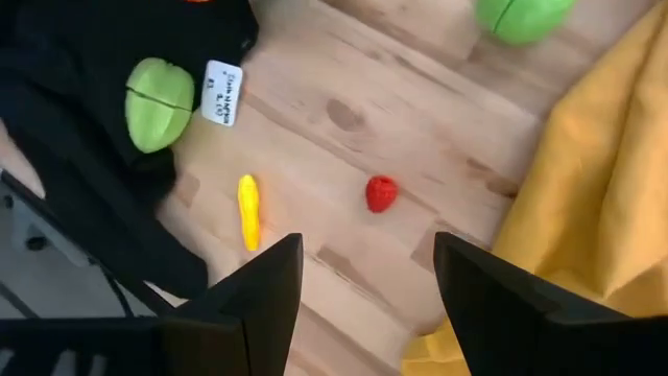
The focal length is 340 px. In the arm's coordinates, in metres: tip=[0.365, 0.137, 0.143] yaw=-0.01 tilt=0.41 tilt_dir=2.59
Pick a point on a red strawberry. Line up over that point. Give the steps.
Red strawberry: at (381, 193)
Spot straight below the gripper: (428, 185)
Offset right in the picture ~ -0.031 m
Offset up in the picture ~ -0.006 m
Picture right, in the arm's axes = (cos(yaw), sin(yaw)) = (cos(-0.01), sin(-0.01)) = (1.000, -0.010)
Picture up, in the arm's axes = (-sin(yaw), cos(yaw)) = (0.010, 1.000)
Move = offset right * picture right + offset up * picture up = -0.031 * (1.000, -0.010) + (-0.006) * (0.010, 1.000) = (-0.031, -0.006) m
Target = tip + move = (0.365, 0.137) + (-0.031, -0.006) = (0.334, 0.131) m
Distance to move = sqrt((-0.031)**2 + (-0.006)**2) = 0.032 m
Already lined up (within 0.02 m)? 0.032 >= 0.02, so no
